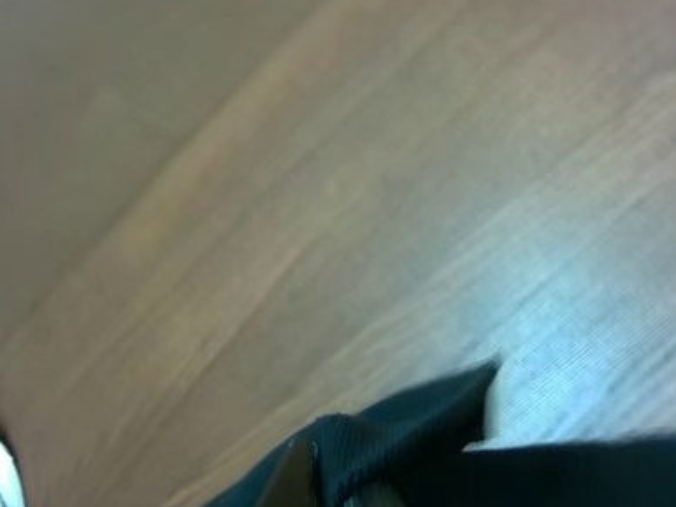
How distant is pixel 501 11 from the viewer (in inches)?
22.34

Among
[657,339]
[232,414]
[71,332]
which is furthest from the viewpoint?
[71,332]

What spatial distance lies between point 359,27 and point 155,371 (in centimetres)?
46.5

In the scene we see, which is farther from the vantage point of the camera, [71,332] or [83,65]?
[71,332]

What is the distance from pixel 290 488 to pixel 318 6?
0.711 m

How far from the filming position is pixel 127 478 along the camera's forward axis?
63.7 centimetres

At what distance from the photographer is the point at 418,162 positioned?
1.853ft

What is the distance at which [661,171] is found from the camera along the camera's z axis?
451mm

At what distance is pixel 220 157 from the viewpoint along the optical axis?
713 mm

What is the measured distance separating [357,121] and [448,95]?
0.102m

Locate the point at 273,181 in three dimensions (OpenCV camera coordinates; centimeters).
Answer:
(-7.5, -8.2, 65.6)

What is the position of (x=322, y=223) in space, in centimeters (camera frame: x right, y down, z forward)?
(-1.7, -3.1, 60.3)

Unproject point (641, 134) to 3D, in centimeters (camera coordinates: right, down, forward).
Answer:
(24.7, -9.7, 46.6)

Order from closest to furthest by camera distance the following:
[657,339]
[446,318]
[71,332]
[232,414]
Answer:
1. [657,339]
2. [446,318]
3. [232,414]
4. [71,332]

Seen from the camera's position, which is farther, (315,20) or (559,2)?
(315,20)

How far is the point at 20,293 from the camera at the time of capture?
784mm

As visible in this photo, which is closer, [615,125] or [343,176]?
[615,125]

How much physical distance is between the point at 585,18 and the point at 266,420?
0.485 metres

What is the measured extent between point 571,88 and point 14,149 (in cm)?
58.3

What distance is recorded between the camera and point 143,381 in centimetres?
66.8

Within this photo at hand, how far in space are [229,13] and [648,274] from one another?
0.508m

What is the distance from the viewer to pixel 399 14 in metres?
0.633

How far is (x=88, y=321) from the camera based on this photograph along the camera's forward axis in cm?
75.0
